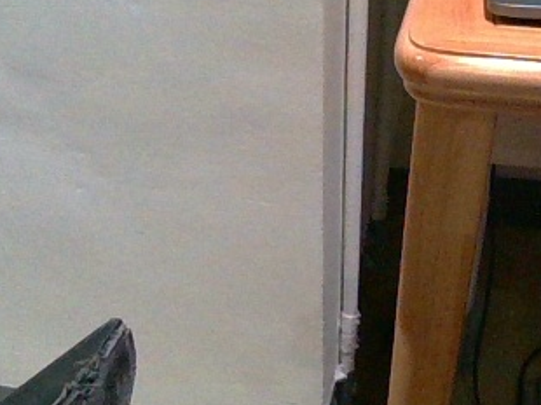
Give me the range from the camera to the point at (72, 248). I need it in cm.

84.1 centimeters

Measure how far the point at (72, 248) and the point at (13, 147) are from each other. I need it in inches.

5.4 inches

